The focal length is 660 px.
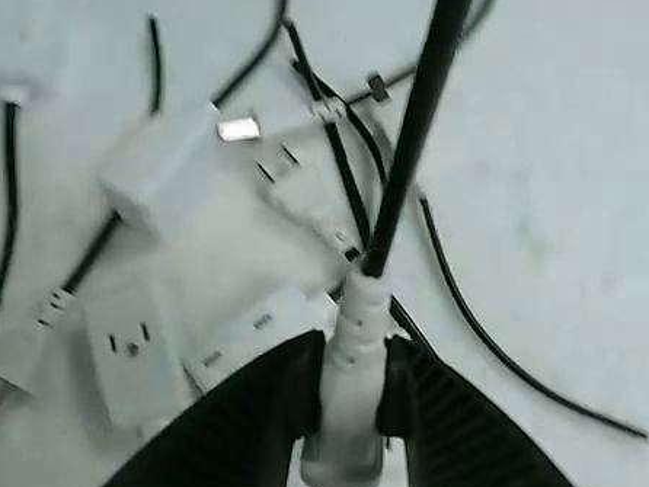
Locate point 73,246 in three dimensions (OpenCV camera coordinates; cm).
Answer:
(-10.1, 0.1, 27.4)

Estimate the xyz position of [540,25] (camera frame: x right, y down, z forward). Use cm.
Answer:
(9.8, -9.9, 30.0)

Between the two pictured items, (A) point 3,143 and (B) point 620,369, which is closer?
(B) point 620,369

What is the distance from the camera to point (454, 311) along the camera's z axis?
0.25 meters

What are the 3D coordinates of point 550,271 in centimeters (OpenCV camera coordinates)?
(9.0, 1.1, 25.8)

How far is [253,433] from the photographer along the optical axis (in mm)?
103

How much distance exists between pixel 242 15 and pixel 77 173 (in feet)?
0.33

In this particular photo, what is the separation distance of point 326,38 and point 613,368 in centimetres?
18.5

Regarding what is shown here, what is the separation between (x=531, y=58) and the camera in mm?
293

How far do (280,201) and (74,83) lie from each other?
0.357 ft

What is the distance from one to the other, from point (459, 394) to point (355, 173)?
17.4 centimetres

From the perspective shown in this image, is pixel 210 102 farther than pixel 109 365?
Yes

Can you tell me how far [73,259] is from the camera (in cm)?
27.1

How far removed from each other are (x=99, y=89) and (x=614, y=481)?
25.9 cm

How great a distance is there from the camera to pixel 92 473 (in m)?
0.24

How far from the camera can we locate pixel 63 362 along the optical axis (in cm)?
25.5

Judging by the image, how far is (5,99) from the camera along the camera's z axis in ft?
0.96

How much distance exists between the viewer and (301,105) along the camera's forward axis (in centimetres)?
29.0

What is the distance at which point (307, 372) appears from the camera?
0.12 metres

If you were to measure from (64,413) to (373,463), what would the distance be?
0.532ft
